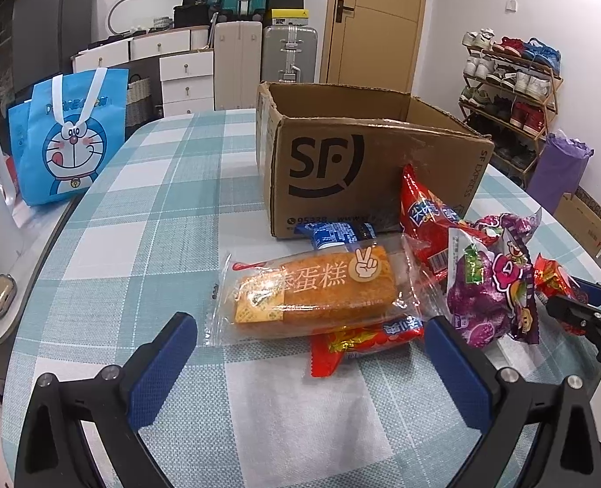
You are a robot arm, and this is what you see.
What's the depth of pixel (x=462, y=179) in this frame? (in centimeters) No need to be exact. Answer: Around 25 cm.
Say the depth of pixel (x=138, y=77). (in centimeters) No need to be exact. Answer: Close to 171 cm.
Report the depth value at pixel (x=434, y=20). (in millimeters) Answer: Maybe 2012 mm.
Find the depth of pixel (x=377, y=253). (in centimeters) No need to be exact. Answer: Around 16 cm.
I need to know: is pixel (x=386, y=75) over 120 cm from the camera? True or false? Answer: true
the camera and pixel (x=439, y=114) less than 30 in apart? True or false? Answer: true
